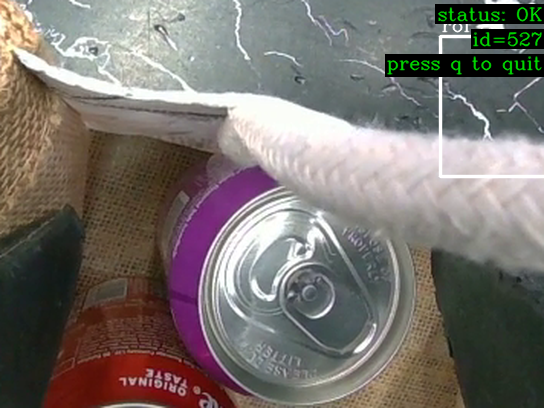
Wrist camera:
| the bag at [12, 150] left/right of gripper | left |
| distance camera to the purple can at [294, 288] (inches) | 6 |
